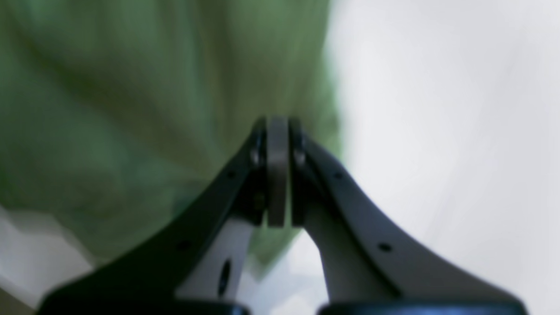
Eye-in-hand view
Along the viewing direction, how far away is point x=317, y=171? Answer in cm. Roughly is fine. 8
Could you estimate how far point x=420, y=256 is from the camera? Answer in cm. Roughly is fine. 5
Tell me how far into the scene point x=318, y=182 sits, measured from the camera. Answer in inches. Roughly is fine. 3
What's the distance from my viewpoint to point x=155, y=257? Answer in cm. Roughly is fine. 5
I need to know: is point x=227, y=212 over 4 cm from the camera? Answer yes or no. Yes
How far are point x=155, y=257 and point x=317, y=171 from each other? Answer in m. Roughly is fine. 0.05
